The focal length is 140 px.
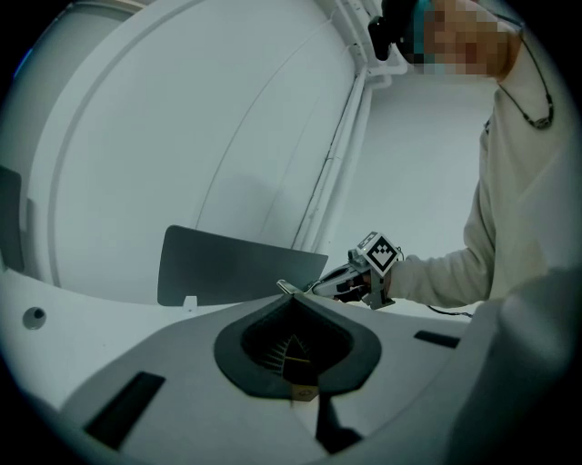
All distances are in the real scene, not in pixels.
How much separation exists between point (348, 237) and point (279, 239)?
55.0 cm

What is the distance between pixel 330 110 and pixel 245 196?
2.534 ft

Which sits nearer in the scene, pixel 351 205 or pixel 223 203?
pixel 223 203

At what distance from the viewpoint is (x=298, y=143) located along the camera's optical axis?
59.4 centimetres

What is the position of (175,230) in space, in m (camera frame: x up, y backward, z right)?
(0.002, -0.261, -0.267)

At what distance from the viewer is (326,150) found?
0.759m

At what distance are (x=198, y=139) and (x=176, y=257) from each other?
34.1cm

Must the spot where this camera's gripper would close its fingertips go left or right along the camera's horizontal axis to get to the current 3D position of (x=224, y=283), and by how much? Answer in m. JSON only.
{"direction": "left", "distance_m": 0.225}

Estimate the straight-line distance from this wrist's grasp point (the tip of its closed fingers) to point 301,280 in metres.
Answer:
0.642

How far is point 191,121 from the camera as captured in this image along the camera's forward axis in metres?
0.280

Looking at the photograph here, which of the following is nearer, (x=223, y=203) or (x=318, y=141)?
(x=223, y=203)

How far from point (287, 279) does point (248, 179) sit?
0.467 metres

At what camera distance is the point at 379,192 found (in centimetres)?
91.0

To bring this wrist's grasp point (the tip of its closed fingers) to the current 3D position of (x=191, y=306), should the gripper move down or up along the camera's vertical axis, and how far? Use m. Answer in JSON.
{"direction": "down", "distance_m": 0.171}

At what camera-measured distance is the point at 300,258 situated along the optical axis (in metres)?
0.637

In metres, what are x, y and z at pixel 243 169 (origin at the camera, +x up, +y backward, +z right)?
(0.223, -0.455, -0.176)

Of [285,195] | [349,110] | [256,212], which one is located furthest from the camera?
[349,110]

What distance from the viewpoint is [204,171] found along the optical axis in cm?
36.2

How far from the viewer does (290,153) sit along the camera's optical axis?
1.905ft

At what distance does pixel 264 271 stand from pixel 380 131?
4.854ft

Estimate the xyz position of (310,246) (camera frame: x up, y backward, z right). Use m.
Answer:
(-0.082, -0.716, 0.097)

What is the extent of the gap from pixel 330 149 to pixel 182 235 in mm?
869

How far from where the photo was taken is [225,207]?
45.4 cm

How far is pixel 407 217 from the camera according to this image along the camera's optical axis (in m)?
0.792

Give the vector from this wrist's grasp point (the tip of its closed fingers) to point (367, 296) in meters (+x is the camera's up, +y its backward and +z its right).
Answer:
(-0.087, -0.145, 0.153)

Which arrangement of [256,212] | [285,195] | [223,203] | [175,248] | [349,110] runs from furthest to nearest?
[349,110] → [285,195] → [256,212] → [223,203] → [175,248]

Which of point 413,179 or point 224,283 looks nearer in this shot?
point 224,283
